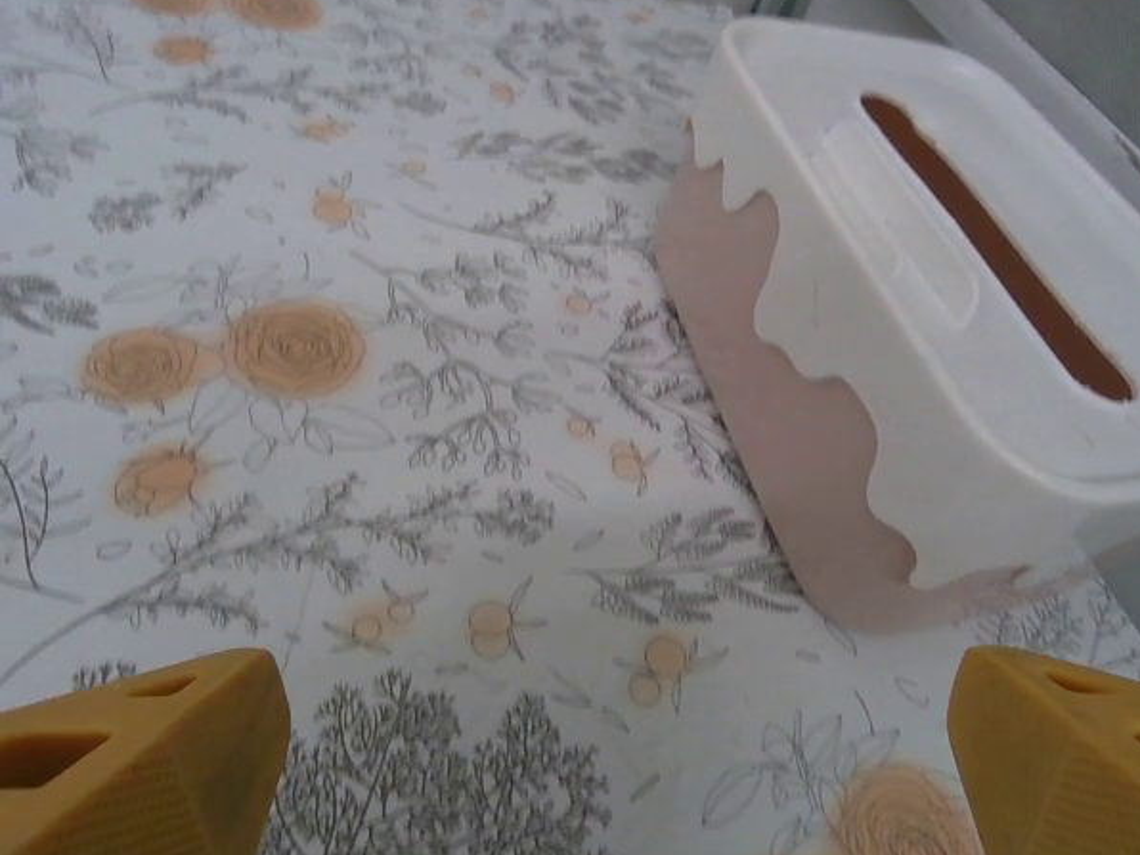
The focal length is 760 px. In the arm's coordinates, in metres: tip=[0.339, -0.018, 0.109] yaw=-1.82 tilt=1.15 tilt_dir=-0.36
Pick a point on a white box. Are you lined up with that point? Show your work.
White box: pixel (957, 322)
Going straight down, the gripper lands at: (508, 834)
Error right in the picture ≈ 0.091 m
Error up in the picture ≈ 0.103 m
Picture right, in the arm's axes = (cos(yaw), sin(yaw)) = (cos(-1.82), sin(-1.82)) = (-0.247, -0.969)
Picture up, in the arm's axes = (-sin(yaw), cos(yaw)) = (0.969, -0.247)
Move = error right * picture right + error up * picture up = 0.091 * (-0.247, -0.969) + 0.103 * (0.969, -0.247) = (0.077, -0.114) m
New position = tip + move = (0.339, -0.018) + (0.077, -0.114) = (0.416, -0.132) m
Length of the move = sqrt(0.077^2 + (-0.114)^2) = 0.138 m
Lined up (within 0.02 m)? 0.138 >= 0.02, so no
